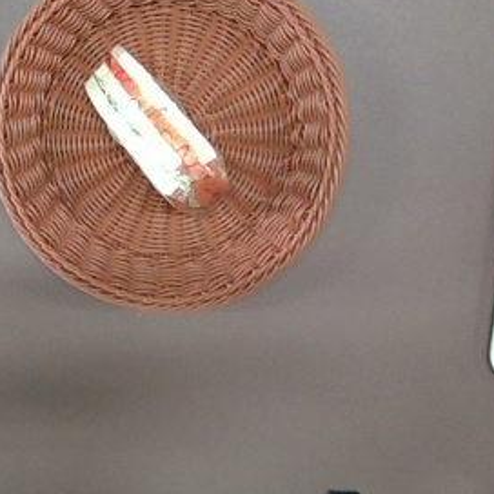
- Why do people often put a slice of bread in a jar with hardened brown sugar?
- The sugar takes up moisture from the bread and becomes soft again.
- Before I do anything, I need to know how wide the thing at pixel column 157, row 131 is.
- 52 millimeters wide.
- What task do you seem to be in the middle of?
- It looks like a task of putting an item into a container or taking it out, though a single still view doesn't show which.
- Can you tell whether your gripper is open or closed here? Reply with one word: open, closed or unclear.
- Unclear
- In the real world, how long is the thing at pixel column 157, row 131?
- around 141 millimeters
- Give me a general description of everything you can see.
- A round, reddish-brown woven basket sits on a plain grey surface, and a long wrapped item with white, red and orange colouring lies inside it. The rest of the surface is mostly bare, apart from a bit of something white at the right edge and something dark at the bottom edge.
